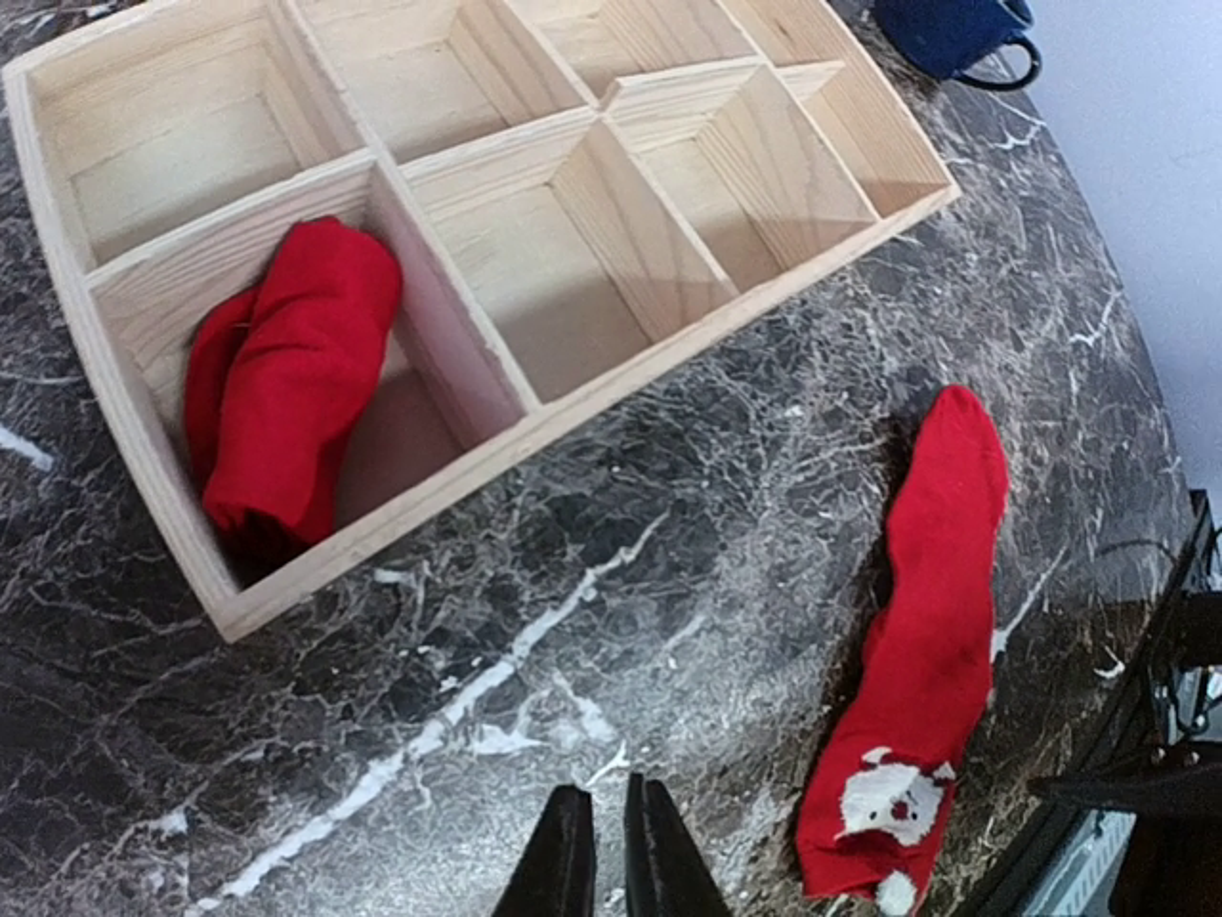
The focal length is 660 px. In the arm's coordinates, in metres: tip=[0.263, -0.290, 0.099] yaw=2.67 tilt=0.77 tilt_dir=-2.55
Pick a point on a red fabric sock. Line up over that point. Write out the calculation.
Red fabric sock: at (287, 358)
Where the gripper would land: (469, 720)
Gap right in the image ≈ -0.053 m
Gap up in the image ≈ 0.083 m
Image right, in the arm's axes = (cos(yaw), sin(yaw)) = (cos(2.67), sin(2.67)) = (-0.891, 0.454)
Image up, in the arm's axes = (-sin(yaw), cos(yaw)) = (-0.454, -0.891)
Move = gap right × image right + gap up × image up = -0.053 × (-0.891, 0.454) + 0.083 × (-0.454, -0.891) = (0.010, -0.098) m
Target = tip + move = (0.263, -0.290) + (0.010, -0.098) = (0.273, -0.388) m
Length of the move = √(0.010² + (-0.098)²) = 0.099 m
Lined up before moving (within 0.02 m)? 0.099 ≥ 0.02, so no
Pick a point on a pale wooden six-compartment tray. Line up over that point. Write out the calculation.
Pale wooden six-compartment tray: at (600, 182)
Where the gripper would land: (469, 720)
Gap right in the image ≈ 0.031 m
Gap up in the image ≈ 0.162 m
Image right, in the arm's axes = (cos(yaw), sin(yaw)) = (cos(2.67), sin(2.67)) = (-0.891, 0.454)
Image up, in the arm's axes = (-sin(yaw), cos(yaw)) = (-0.454, -0.891)
Move = gap right × image right + gap up × image up = 0.031 × (-0.891, 0.454) + 0.162 × (-0.454, -0.891) = (-0.101, -0.130) m
Target = tip + move = (0.263, -0.290) + (-0.101, -0.130) = (0.162, -0.420) m
Length of the move = √((-0.101)² + (-0.130)²) = 0.165 m
Lined up before moving (within 0.02 m)? 0.165 ≥ 0.02, so no
